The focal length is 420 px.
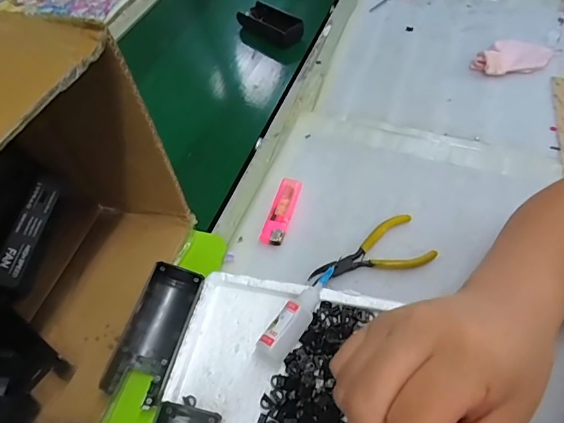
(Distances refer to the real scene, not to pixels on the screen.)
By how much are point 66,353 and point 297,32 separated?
0.507 m

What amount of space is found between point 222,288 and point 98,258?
0.449 feet

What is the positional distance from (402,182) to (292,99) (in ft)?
0.620

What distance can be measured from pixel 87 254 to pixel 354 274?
25.9cm

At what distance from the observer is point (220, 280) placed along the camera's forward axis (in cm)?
37.0

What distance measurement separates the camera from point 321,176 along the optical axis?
0.461m

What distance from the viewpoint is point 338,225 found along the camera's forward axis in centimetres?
42.2

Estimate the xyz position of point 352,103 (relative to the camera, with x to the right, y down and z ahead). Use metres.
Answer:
(0.087, -0.134, 0.526)

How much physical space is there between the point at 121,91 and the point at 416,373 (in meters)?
0.259

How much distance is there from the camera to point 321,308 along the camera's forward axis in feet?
1.163

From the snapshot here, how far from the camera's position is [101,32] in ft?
0.854

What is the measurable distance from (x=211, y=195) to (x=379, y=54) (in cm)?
100.6

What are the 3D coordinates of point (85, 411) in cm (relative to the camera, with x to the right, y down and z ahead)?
(-14.9, 15.1, 32.0)

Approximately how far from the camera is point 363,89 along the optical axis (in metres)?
0.537

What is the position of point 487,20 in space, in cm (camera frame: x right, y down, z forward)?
(30.4, -28.3, 62.8)

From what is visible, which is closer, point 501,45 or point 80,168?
point 80,168

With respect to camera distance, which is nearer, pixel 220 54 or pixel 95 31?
pixel 95 31

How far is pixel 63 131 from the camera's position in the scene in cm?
35.4

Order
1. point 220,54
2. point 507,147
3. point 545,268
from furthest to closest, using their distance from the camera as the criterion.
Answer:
1. point 220,54
2. point 507,147
3. point 545,268

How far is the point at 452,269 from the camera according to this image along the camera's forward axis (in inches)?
15.55

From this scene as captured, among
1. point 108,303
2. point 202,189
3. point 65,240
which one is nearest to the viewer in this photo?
point 108,303

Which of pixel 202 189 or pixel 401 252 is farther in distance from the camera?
pixel 202 189

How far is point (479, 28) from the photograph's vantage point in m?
0.619
